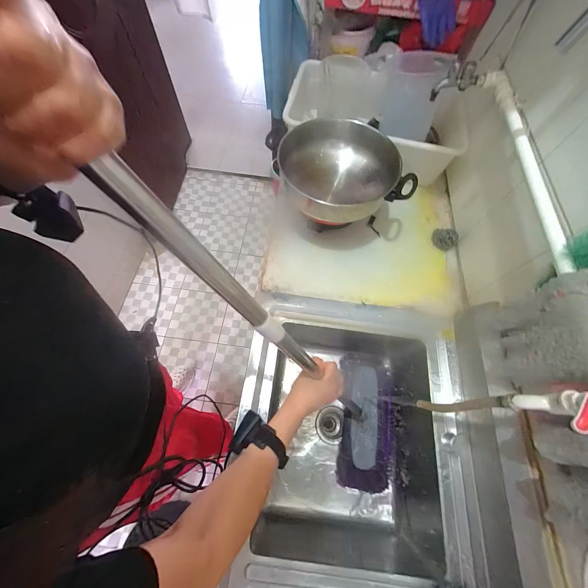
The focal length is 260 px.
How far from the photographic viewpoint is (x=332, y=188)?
2.651 ft

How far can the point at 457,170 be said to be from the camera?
845mm

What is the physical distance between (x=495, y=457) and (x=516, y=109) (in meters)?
0.832

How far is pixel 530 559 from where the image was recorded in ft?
1.527

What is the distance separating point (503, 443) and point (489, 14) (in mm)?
1295

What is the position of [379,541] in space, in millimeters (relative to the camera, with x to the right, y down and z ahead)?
(231, 672, 698)

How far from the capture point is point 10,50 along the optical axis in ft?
0.372

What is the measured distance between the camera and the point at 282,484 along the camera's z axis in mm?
765

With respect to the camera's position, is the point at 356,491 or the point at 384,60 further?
the point at 384,60

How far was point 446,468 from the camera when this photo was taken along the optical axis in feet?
1.965

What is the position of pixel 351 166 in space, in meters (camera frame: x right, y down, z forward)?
(0.182, -0.406, 0.821)

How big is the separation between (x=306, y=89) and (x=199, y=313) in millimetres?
1193

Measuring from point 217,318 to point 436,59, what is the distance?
1397mm

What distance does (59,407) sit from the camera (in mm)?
349

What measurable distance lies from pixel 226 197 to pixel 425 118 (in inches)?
55.90

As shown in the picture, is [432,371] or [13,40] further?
[432,371]

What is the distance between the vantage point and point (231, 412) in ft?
4.229

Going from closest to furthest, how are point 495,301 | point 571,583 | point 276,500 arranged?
point 571,583
point 495,301
point 276,500

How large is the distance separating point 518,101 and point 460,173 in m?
0.209

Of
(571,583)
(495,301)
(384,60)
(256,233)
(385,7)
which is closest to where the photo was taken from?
(571,583)

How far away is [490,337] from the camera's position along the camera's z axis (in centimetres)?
58.4

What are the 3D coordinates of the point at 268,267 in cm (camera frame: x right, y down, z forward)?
(-7.7, -7.9, 78.0)
